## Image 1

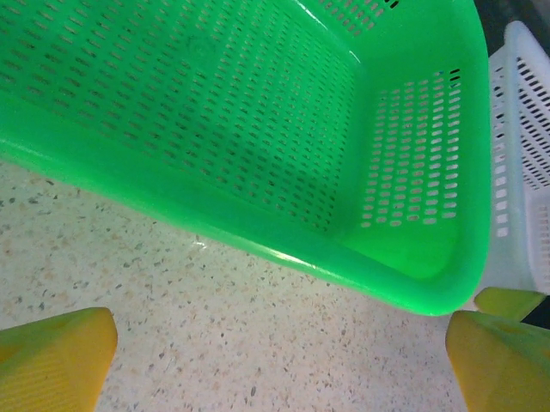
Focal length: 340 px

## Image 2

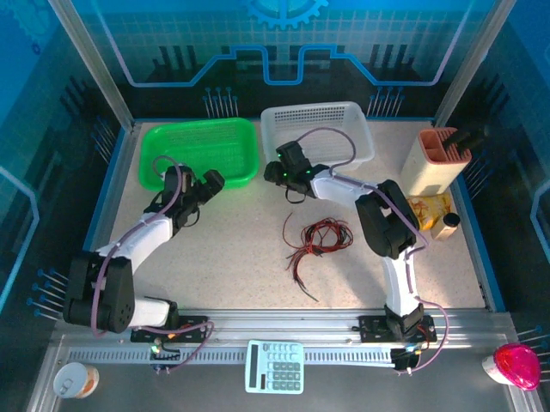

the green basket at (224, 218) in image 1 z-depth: 110 mm
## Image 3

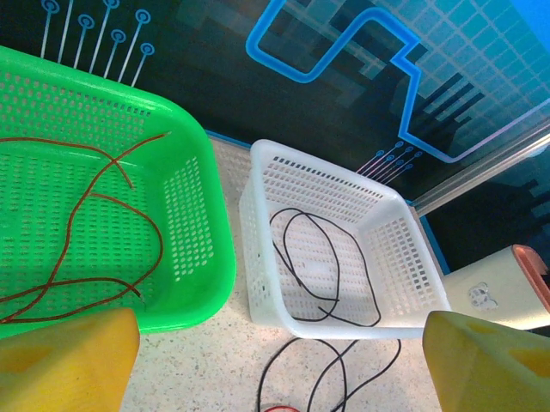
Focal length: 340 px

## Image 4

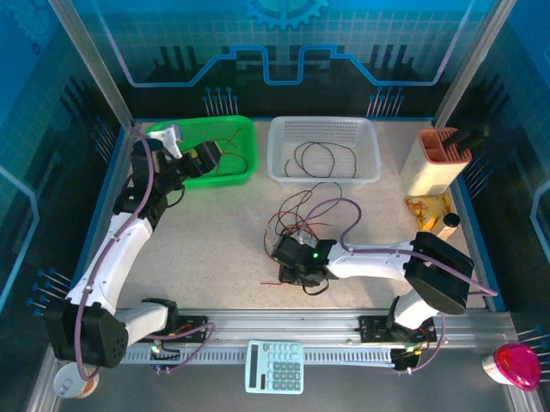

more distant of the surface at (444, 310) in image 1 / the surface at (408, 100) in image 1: the surface at (408, 100) in image 1
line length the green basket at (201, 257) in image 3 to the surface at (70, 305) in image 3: 128 mm
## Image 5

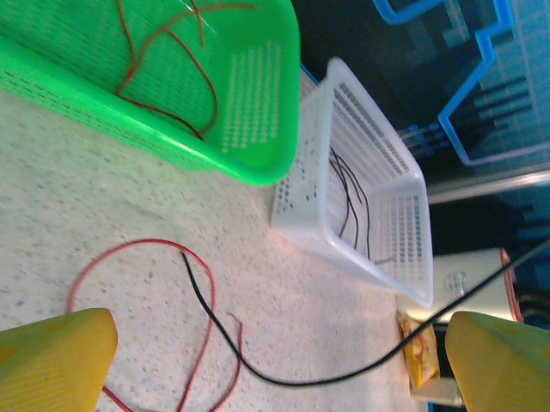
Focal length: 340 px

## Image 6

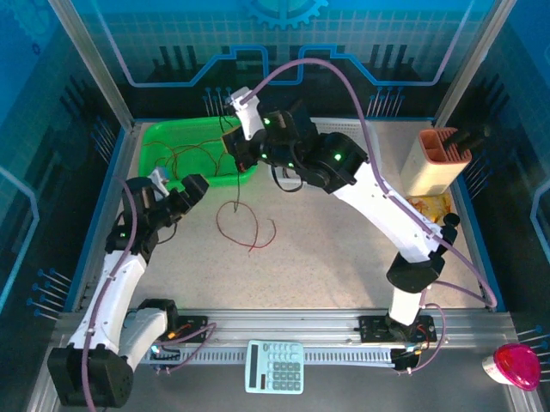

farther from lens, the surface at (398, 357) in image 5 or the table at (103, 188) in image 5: the surface at (398, 357) in image 5
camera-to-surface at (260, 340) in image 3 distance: 415 mm
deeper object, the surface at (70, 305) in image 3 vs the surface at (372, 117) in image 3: the surface at (372, 117) in image 3
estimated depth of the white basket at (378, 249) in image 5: 618 mm
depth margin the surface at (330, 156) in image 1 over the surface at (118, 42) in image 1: 83 mm
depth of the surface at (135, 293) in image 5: 279 mm
